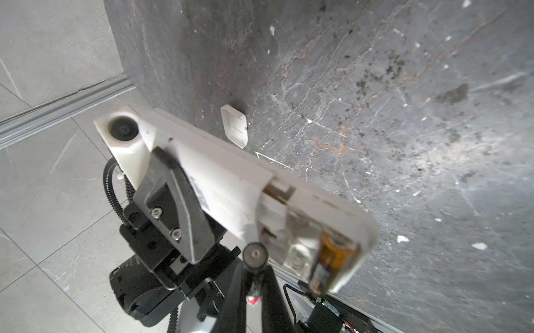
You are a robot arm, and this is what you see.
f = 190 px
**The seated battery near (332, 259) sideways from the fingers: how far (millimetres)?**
25 millimetres right

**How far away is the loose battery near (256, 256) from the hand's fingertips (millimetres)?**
around 21 millimetres

